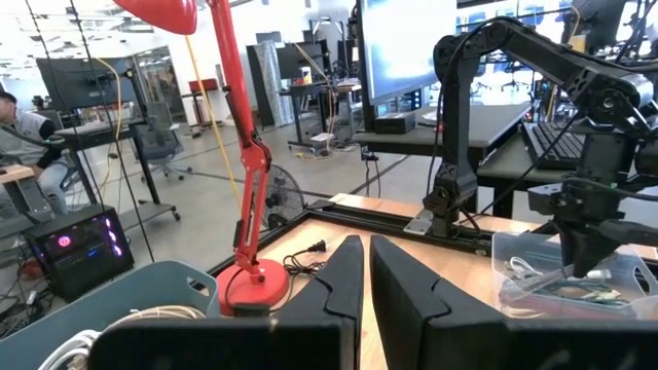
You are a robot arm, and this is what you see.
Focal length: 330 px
pixel column 325, row 111 depth value: 17.2 feet
3D dist pixel column 17, row 228 to pixel column 123, row 264: 2.2 feet
pixel column 248, row 234 observed depth: 1.9 feet
farther one between pixel column 17, row 228 and pixel column 582, row 24: pixel column 582, row 24
